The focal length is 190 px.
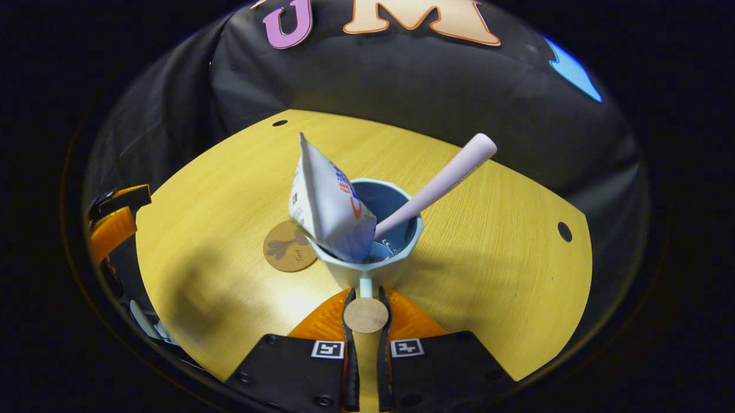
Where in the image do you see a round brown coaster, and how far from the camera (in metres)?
(288, 246), 0.202 metres

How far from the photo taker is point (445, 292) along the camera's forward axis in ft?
0.52

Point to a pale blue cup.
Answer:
(372,260)

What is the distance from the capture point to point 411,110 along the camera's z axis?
40.4 centimetres

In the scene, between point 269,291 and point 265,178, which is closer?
point 269,291

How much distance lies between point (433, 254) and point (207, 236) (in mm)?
323

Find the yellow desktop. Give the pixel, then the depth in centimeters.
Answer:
(489, 275), 16.5 centimeters

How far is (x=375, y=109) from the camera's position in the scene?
1.485ft

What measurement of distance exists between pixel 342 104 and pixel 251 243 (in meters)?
0.50

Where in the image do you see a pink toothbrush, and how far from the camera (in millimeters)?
[440,183], 82 millimeters

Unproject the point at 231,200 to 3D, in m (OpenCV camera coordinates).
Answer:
(-0.235, -0.013, 0.261)

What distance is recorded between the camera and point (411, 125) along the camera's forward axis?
0.43 meters

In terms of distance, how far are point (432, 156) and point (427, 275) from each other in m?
0.26

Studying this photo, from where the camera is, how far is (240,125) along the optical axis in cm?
65.4

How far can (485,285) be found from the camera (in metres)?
0.16

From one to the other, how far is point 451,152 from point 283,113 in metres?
0.62

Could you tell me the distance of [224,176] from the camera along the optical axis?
1.019 ft

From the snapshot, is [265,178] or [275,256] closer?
[275,256]

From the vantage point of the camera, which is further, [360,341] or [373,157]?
[373,157]

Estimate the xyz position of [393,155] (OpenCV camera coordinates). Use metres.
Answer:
(0.050, -0.109, 0.340)

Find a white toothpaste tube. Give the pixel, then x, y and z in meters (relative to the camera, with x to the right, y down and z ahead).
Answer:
[330, 206], at (-0.014, 0.000, 0.068)

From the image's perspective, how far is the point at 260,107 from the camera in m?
0.57
